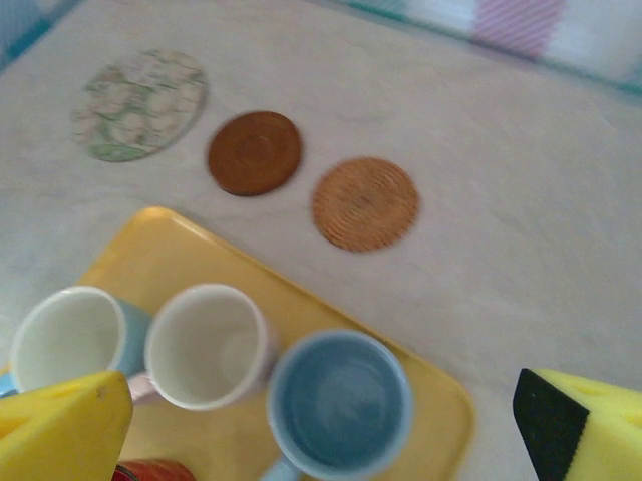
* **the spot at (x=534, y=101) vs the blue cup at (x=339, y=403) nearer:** blue cup at (x=339, y=403)
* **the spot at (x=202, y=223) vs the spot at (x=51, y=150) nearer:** spot at (x=202, y=223)
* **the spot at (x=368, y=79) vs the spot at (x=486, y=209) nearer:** spot at (x=486, y=209)
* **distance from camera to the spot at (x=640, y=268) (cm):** 33.7
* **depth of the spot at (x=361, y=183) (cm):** 40.5
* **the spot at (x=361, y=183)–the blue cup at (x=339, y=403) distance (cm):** 21.1
